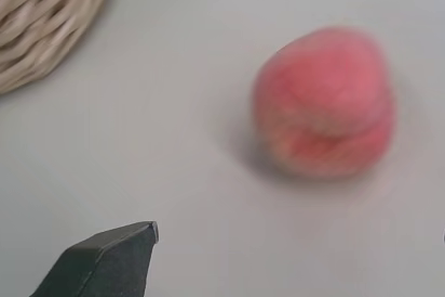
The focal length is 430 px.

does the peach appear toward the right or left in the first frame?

right

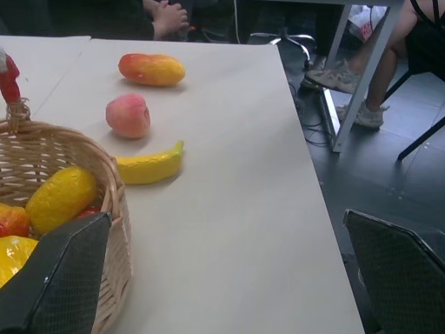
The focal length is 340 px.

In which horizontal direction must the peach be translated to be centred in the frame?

right

